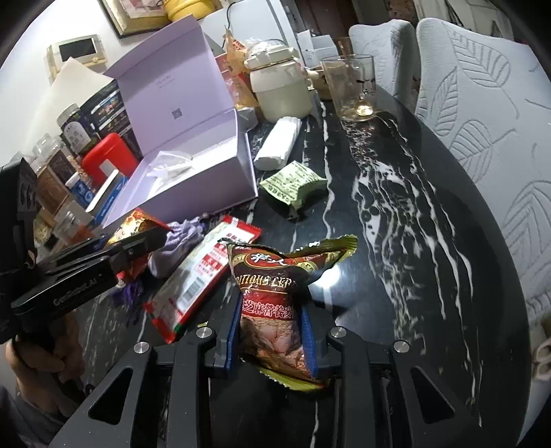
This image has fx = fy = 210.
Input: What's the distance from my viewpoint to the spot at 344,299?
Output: It's about 14.0 cm away.
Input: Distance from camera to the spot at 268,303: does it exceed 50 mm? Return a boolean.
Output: True
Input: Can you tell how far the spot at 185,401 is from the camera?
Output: That's 4.2 cm.
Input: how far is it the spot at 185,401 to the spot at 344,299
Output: 12.5 cm
